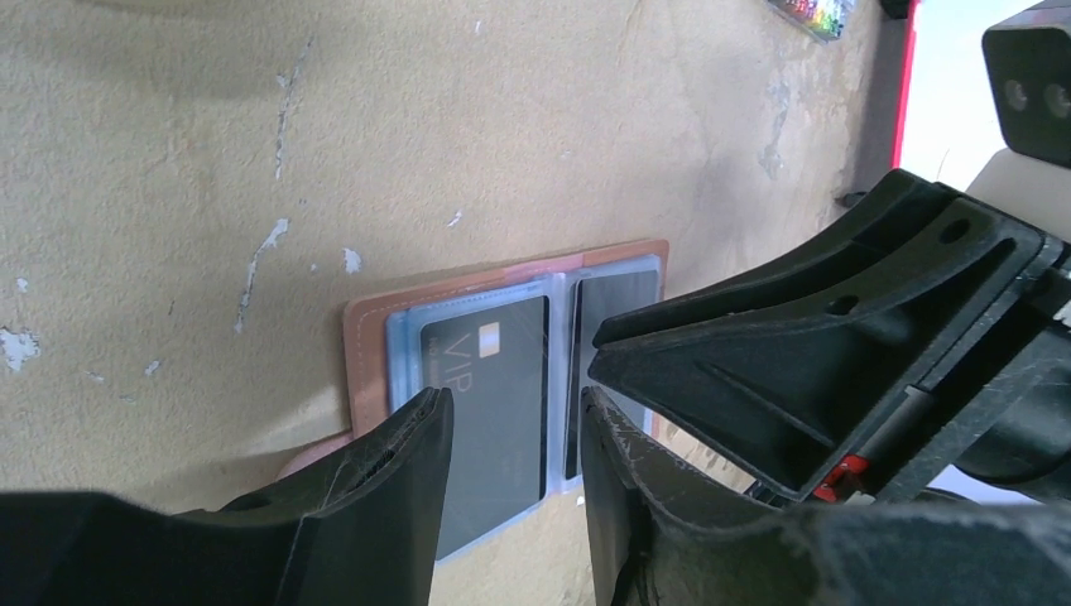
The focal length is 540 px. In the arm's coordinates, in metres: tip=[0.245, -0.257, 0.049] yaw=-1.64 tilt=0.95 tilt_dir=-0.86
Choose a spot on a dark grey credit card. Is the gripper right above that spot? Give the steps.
Dark grey credit card: pixel (485, 346)
Going straight down, the gripper lands at: (443, 370)
Gap right in the picture ≈ 0.016 m
Gap up in the picture ≈ 0.004 m
Picture right, in the arm's axes = (cos(yaw), sin(yaw)) = (cos(-1.64), sin(-1.64)) = (-0.069, -0.998)
Picture up, in the arm's axes = (-sin(yaw), cos(yaw)) = (0.998, -0.069)
Move = gap right × picture right + gap up × picture up = 0.016 × (-0.069, -0.998) + 0.004 × (0.998, -0.069) = (0.003, -0.016) m
New position = tip + move = (0.245, -0.257) + (0.003, -0.016) = (0.248, -0.273) m
Length of the move = √(0.003² + (-0.016)²) = 0.016 m
Lined up (within 0.02 m)? 0.016 < 0.02, so yes
